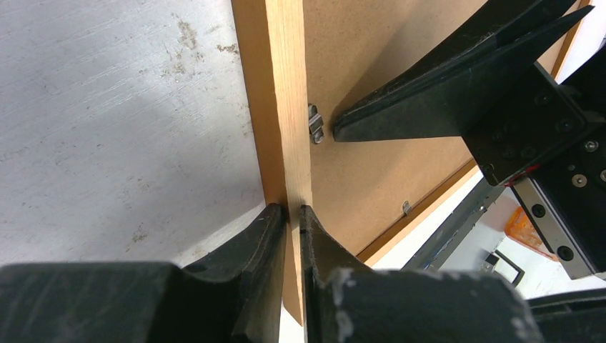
Question: Give me the direct distance from the surface at x=80, y=204 to the surface at x=204, y=164. [meters] Number only.
Answer: 0.044

Question: From where this photo was taken, how far away is the surface at x=595, y=197? [meters] Number only.
Answer: 0.130

Question: From where this photo was taken, how far away is the surface at x=454, y=155? [meters] Number only.
Answer: 0.298

Question: How far does the camera sit from the surface at x=204, y=164? [meters] Number only.
Answer: 0.125

Question: Distance of the surface at x=80, y=204 from the lens? [meters] Number only.
Answer: 0.101

Question: In this picture, how far from the camera is the surface at x=56, y=329? [meters] Number only.
Answer: 0.030

